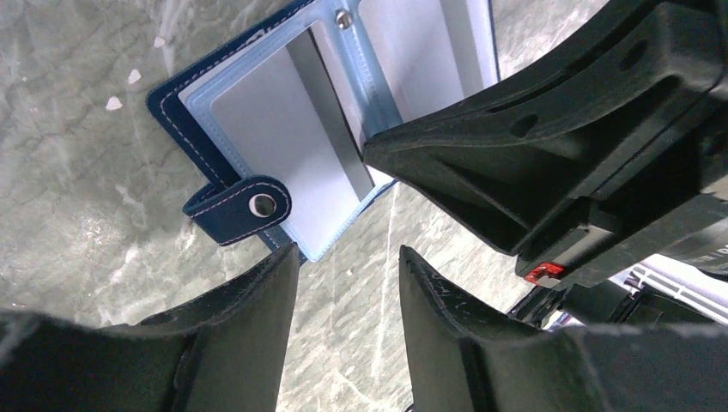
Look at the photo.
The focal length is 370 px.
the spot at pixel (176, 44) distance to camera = 5 inches.
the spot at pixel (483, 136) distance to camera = 5 inches.
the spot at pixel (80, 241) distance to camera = 5 inches.
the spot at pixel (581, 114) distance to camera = 4 inches.
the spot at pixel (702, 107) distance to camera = 3 inches.
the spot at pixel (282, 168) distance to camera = 6 inches.
